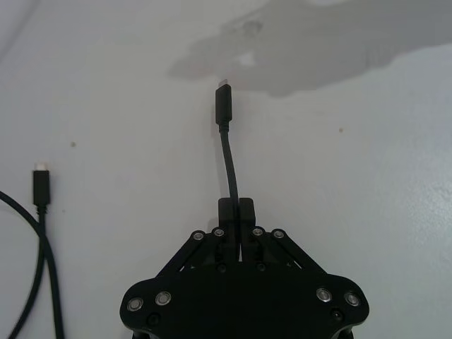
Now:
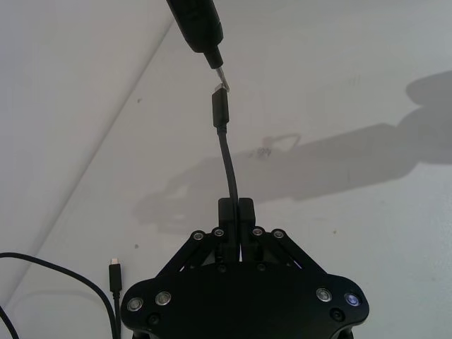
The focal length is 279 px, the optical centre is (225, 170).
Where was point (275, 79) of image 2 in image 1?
out of view
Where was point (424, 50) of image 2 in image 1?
out of view
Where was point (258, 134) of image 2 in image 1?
[245, 4]
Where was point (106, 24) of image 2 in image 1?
out of view
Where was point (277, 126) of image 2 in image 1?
out of view
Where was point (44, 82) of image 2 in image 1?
out of view
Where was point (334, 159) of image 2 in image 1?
[350, 37]
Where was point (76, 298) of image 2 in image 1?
out of view
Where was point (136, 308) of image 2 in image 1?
on the gripper
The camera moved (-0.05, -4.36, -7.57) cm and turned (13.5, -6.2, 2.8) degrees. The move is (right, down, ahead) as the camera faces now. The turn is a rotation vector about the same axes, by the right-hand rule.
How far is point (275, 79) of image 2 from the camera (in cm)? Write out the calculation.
In image 1: out of view, so can't triangulate
Estimated depth ≈ 39.2 cm
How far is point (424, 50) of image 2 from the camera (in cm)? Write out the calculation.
In image 1: out of view, so can't triangulate
Estimated depth ≈ 32.7 cm
